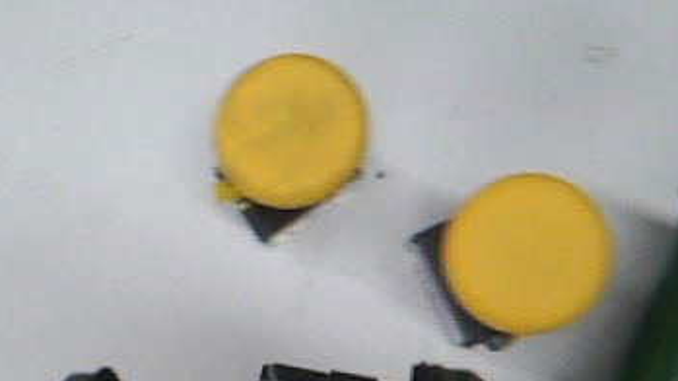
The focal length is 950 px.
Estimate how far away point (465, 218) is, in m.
0.226
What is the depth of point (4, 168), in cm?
30.7
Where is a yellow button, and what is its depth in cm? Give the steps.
Pixel: (290, 129)
Endpoints: (291, 55), (291, 208)
Size in the image = 208 - 55 = 153 px
Physical size ≈ 3.8 cm
Distance = focal length · physical size / size in the image = 950 · 3.8 / 153 = 23.6 cm
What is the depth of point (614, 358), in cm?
29.1
